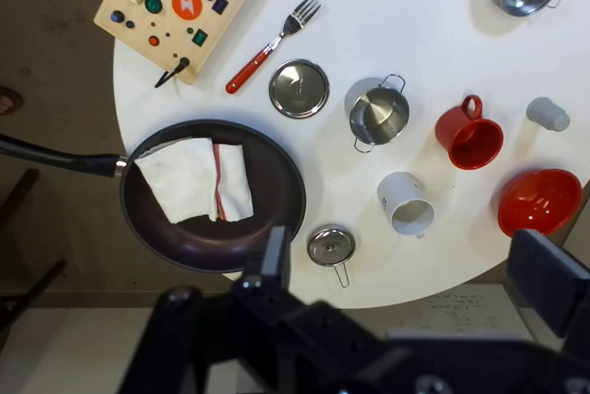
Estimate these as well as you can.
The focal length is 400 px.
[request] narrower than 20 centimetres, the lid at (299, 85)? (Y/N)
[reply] Y
